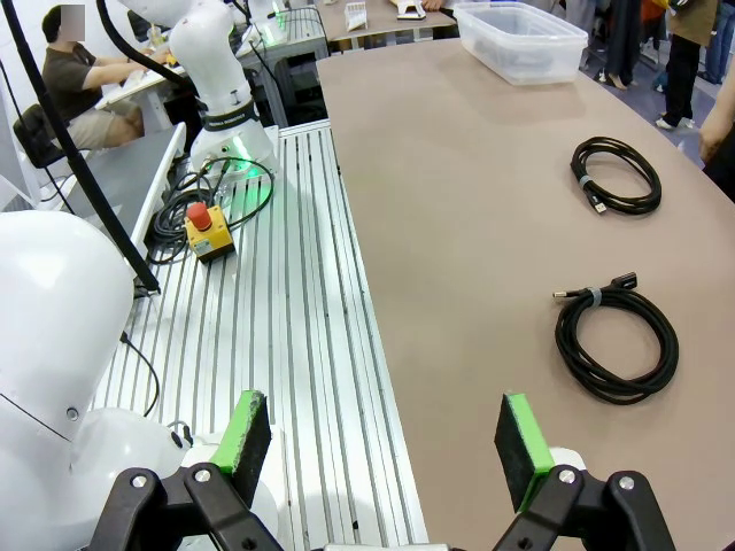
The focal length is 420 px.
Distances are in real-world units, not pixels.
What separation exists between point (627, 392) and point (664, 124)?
2.934 meters

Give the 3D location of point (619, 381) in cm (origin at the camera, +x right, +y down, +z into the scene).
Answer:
(22.4, 8.6, 31.7)

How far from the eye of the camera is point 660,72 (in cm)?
262.9

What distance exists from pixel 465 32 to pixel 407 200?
60.1cm

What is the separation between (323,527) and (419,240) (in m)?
0.361

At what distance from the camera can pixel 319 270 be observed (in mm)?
688

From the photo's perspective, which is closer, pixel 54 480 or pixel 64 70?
pixel 54 480

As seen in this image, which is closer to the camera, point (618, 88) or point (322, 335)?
point (322, 335)

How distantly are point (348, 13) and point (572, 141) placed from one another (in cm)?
153.8

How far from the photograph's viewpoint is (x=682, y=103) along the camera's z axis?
6.802ft

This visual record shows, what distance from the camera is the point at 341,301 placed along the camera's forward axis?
2.091 ft

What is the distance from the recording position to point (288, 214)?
797 mm

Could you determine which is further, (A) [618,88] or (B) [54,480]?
(A) [618,88]

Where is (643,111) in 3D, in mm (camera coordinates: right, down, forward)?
(2052, -1291, 2415)

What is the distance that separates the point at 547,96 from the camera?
0.707 m

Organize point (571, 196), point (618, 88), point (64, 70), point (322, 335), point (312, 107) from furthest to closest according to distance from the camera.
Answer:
point (618, 88) → point (312, 107) → point (64, 70) → point (322, 335) → point (571, 196)

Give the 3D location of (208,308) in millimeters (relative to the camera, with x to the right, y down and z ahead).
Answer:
(-272, 40, 672)

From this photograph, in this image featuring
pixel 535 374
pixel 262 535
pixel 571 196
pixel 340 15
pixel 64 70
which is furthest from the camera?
pixel 340 15

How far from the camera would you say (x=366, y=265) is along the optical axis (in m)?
0.478

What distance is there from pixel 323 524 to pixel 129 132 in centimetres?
245.4

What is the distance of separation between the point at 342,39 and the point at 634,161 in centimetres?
159.3

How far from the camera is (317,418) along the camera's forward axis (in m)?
0.519

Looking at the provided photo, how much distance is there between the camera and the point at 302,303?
2.123 feet
